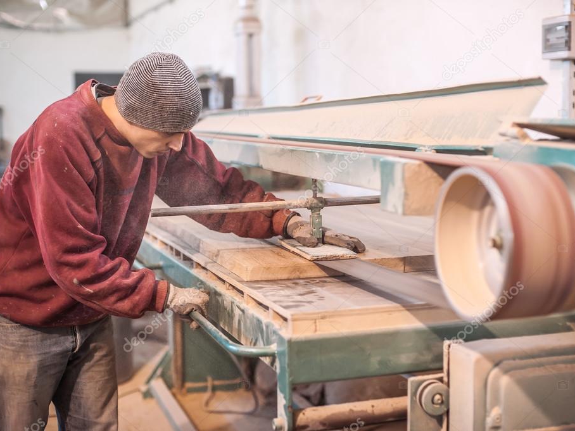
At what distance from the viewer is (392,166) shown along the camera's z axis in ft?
4.65

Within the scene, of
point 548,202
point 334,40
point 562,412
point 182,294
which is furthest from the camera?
point 334,40

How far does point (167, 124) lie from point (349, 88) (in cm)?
298

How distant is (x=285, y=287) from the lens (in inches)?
72.0

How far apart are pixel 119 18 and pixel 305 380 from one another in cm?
911

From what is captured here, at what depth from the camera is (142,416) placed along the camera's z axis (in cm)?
323

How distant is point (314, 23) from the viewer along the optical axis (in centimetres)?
507

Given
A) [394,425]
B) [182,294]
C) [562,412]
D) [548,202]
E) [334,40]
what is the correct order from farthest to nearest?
[334,40]
[394,425]
[182,294]
[562,412]
[548,202]

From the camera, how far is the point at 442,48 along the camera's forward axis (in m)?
3.51

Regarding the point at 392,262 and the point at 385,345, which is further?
the point at 392,262

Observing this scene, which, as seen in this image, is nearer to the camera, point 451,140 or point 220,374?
point 451,140

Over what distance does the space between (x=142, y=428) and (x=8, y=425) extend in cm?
129

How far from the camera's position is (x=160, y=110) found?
67.3 inches

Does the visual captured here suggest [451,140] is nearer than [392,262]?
Yes

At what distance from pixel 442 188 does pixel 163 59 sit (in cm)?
83

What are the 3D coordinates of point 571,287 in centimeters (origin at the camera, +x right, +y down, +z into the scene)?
(52, 13, 119)

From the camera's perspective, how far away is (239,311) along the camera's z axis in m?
1.80

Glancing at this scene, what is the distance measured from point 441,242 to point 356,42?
3.33m

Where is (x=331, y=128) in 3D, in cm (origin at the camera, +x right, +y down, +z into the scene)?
(16, -31, 231)

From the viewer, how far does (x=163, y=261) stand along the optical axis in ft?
8.64

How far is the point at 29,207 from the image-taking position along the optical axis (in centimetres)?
181

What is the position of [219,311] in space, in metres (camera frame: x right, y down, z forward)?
(-0.20, 0.29, 1.95)

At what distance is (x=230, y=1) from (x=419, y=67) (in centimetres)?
357
